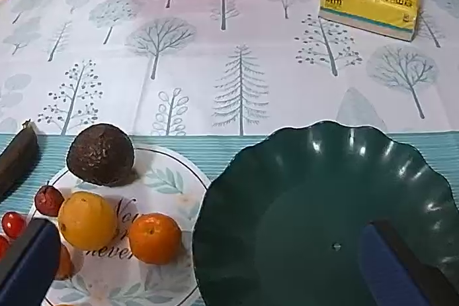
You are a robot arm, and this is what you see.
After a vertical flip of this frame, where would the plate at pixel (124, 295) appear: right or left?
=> left
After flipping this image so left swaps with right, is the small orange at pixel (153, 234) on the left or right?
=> right
